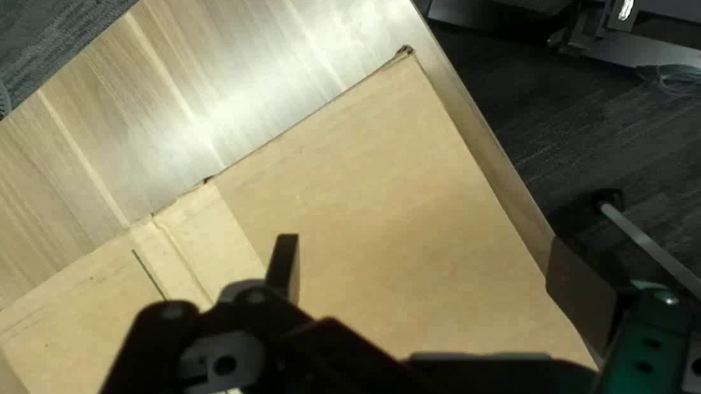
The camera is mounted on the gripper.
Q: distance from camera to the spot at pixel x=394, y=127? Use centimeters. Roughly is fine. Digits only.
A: 25
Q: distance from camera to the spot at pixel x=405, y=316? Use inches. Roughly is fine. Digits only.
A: 11
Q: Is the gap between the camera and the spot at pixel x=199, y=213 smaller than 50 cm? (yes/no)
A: Yes
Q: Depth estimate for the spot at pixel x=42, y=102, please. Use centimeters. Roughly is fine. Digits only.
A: 58
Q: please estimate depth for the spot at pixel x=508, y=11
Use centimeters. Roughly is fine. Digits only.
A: 111
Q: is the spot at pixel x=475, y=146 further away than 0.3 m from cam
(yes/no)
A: Yes
